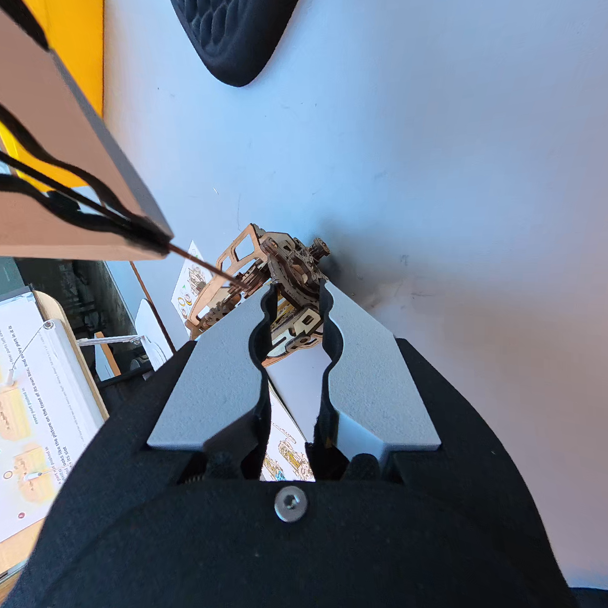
Seen from the camera, the spot at pixel 207,577 lies at a depth of 4.1 cm.
In the depth comparison of the spot at pixel 242,412 and the spot at pixel 191,143, the closer one is the spot at pixel 242,412.
Comparing how far the spot at pixel 174,605 and the spot at pixel 421,30 are from the camera, the nearer is the spot at pixel 174,605.
